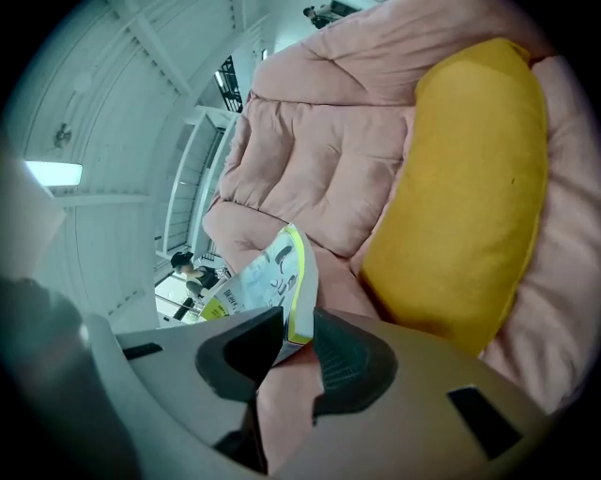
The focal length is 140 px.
Looking through the camera, the surface at x=338, y=217 is about 0.32 meters away.
Relative to the camera, the surface at x=315, y=136 sits at a depth of 0.32 meters.
As for the surface at x=206, y=147 and the surface at x=255, y=110, the farther away is the surface at x=206, y=147.
Along the camera's viewing axis, the surface at x=283, y=127 is 0.34 meters out.
